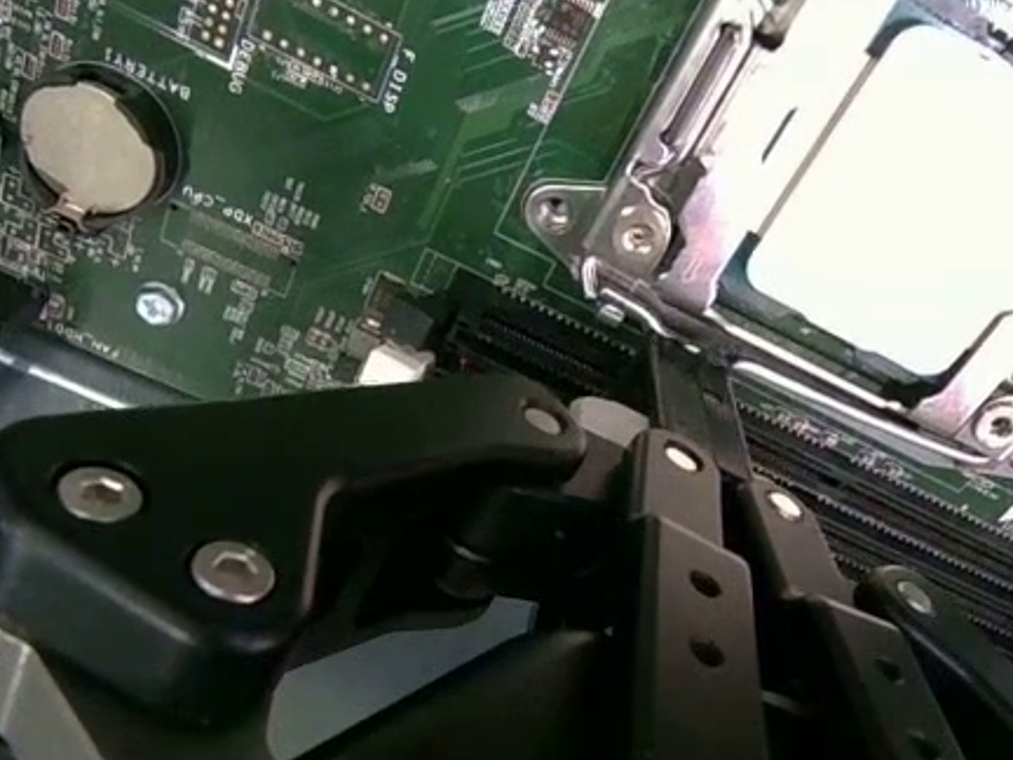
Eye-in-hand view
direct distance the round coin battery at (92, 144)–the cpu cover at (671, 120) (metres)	0.085
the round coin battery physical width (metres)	0.023
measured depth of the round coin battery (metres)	0.136
